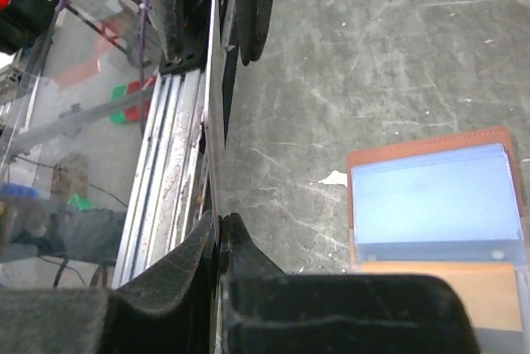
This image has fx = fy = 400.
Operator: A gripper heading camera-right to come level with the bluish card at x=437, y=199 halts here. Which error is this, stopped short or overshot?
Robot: stopped short
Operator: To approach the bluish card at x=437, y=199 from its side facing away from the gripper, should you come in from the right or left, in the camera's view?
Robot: right
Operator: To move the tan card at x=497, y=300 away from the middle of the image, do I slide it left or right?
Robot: right
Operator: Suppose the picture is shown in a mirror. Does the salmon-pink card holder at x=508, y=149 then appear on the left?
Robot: yes
